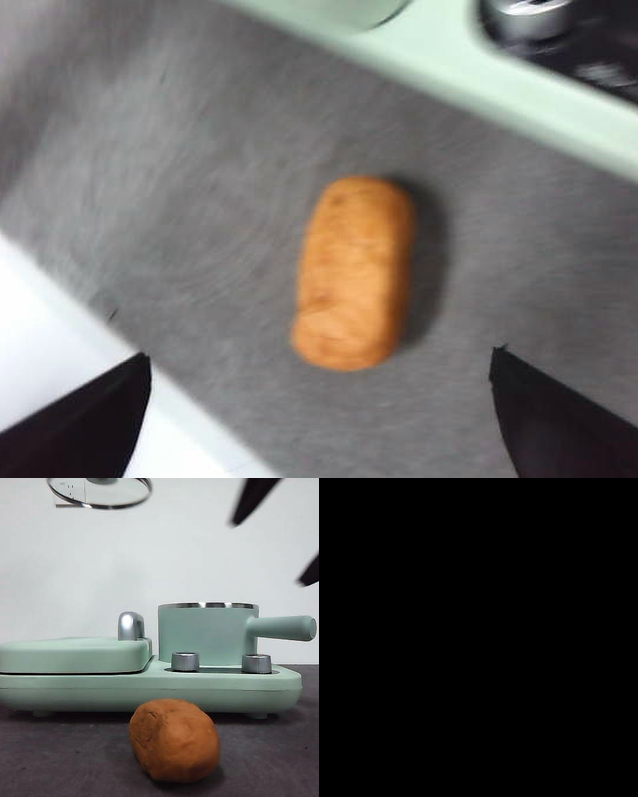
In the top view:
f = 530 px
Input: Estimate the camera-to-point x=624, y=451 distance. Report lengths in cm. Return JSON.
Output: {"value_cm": 7.8}
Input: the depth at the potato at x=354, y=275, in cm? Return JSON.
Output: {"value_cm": 22.8}
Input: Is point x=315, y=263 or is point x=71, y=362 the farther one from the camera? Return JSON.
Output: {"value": "point x=71, y=362"}
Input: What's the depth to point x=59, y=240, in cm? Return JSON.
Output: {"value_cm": 35.4}
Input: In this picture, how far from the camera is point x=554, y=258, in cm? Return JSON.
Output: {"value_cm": 24.4}
